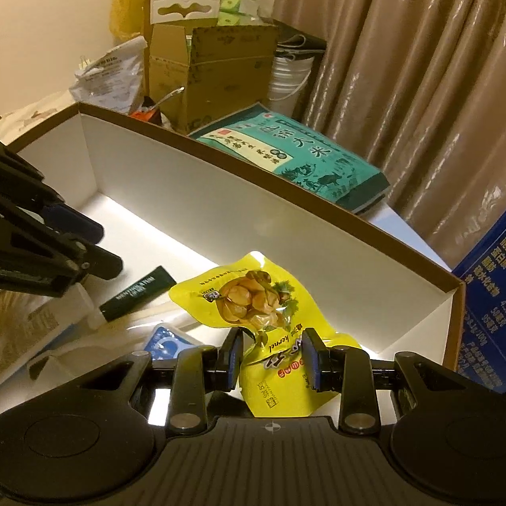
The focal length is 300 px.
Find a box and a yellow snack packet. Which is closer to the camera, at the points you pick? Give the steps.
Box: at (167, 196), depth: about 22.4 cm
Yellow snack packet: at (252, 294), depth: about 14.3 cm
Comparison: 14.3 < 22.4
Closer to the camera: yellow snack packet
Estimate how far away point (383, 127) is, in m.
1.051
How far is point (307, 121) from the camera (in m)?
1.312
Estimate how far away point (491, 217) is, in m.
0.861
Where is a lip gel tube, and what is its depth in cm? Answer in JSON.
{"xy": [158, 281], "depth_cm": 23.4}
